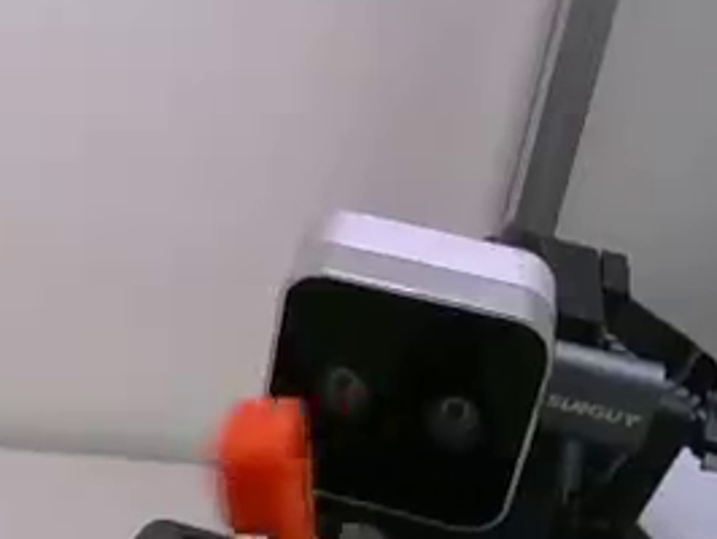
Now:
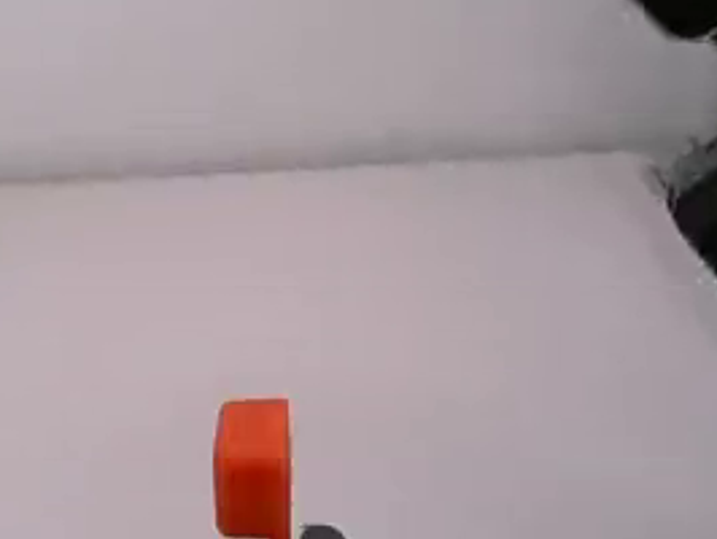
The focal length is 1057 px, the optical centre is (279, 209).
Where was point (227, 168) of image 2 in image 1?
out of view
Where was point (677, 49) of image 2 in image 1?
hidden
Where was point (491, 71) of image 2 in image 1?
[215, 382]
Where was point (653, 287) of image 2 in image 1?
out of view
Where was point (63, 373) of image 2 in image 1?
out of view
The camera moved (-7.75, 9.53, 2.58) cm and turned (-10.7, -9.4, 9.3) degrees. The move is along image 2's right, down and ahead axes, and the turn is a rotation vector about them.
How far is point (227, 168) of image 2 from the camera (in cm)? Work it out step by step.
Match in image 1: out of view, so can't triangulate
Estimated depth ≈ 99.1 cm
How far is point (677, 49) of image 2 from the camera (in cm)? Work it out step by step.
Match in image 1: hidden, so can't triangulate
Estimated depth ≈ 93.7 cm
